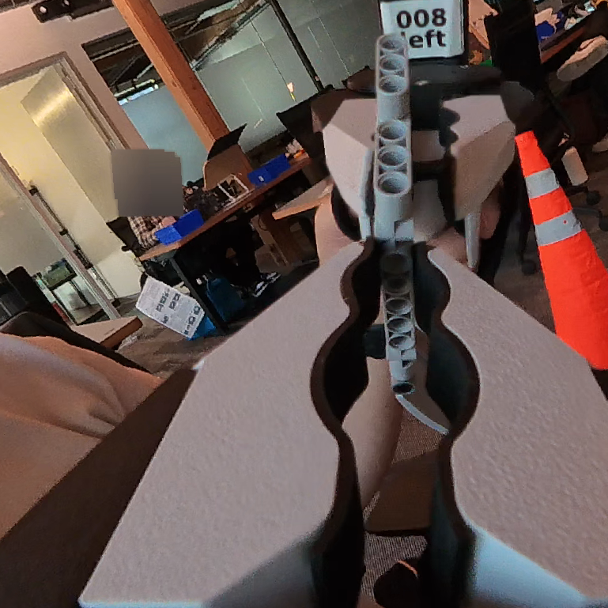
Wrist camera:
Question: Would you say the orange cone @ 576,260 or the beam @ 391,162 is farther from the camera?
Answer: orange cone

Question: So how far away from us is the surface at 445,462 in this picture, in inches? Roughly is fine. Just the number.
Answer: 3

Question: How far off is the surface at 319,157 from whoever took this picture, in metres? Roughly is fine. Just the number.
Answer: 3.49

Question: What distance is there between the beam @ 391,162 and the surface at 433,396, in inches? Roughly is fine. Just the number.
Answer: 2

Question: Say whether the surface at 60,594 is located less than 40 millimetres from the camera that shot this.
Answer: nope

